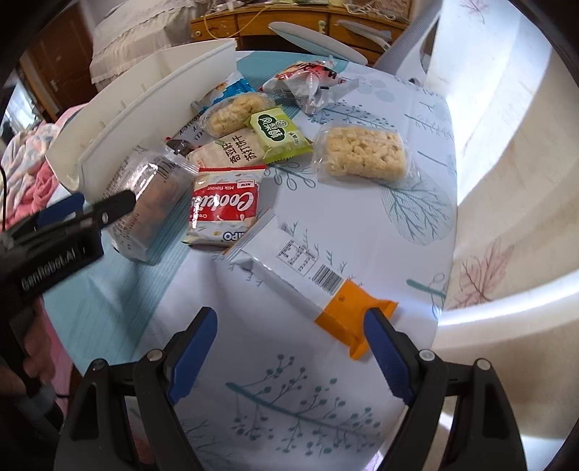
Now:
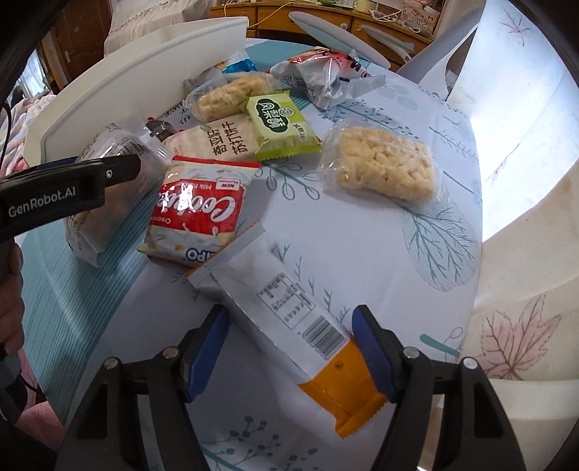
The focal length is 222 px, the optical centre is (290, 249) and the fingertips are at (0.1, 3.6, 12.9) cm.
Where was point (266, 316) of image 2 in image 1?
[284, 269]
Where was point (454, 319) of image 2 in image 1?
[435, 267]
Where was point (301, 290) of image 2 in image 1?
[307, 249]
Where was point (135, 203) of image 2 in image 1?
[171, 208]
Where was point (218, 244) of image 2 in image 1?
[246, 226]
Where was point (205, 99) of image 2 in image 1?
[216, 120]
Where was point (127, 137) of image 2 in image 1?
[158, 157]
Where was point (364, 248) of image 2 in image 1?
[353, 219]
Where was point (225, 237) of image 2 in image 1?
[250, 220]
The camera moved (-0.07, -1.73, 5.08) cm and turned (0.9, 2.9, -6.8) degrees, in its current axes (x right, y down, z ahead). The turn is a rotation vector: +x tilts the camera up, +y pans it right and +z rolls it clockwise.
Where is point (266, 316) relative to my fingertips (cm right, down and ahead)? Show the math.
Match in image 1: (284, 269)
Lens distortion: small
With the camera's turn undone = (284, 269) rotated by (-0.9, -2.9, 6.8) degrees = (270, 271)
Shift in y = 271 - 316 = -45 px
Pixels from centre = 271 - 249 = 22 px
Depth = (focal length * move down - pixels from centre * move ahead) / shift = (222 * (-1.73) - 22 * 5.08) / (-45) = (-384.06 - 111.76) / (-45) = -495.82 / (-45) = 11.0 cm
Right of the camera = (x - centre x) * depth / focal length = (266 - 290) * 11.0 / 222 = -1.2 cm
Down from the camera = (y - centre y) * depth / focal length = (316 - 249) * 11.0 / 222 = 3.3 cm
Offset = (right, down, depth) - fingertips = (-1.2, 3.3, 11.0) - (0.1, 3.6, 12.9) = (-1.3, -0.3, -1.9) cm
If I closed now, would that point be between the fingertips? yes
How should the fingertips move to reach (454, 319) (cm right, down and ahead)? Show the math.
Match in image 1: (435, 267)
Lens distortion: too large to triangulate
Estimated depth: about 12.5 cm
Right of the camera: about 12.1 cm
Down from the camera: about 5.2 cm
Offset = (right, down, depth) - fingertips = (12.1, 5.2, 12.5) - (0.1, 3.6, 12.9) = (12.0, 1.6, -0.4) cm
If I closed now, would that point be between the fingertips? no
